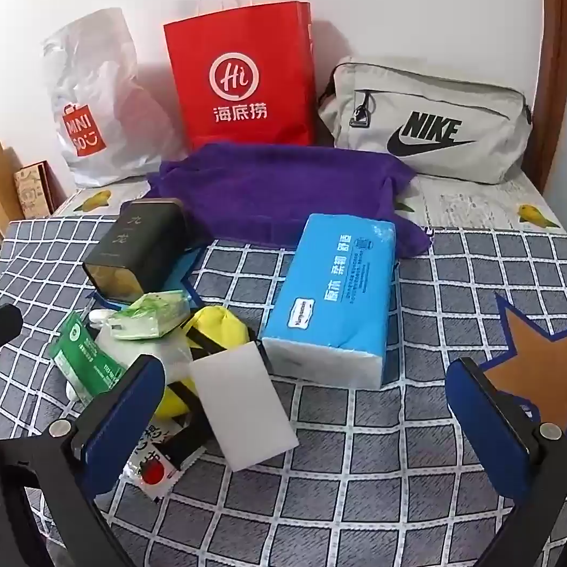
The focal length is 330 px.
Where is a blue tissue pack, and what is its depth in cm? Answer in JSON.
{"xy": [326, 330], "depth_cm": 22.9}
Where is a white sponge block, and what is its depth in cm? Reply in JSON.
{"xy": [237, 393], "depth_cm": 20.9}
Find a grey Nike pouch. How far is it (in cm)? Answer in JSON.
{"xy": [446, 126], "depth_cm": 44.6}
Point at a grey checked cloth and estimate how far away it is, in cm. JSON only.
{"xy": [383, 500], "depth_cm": 17.2}
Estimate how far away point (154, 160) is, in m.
0.535
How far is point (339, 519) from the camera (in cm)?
16.7
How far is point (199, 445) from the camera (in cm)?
21.5
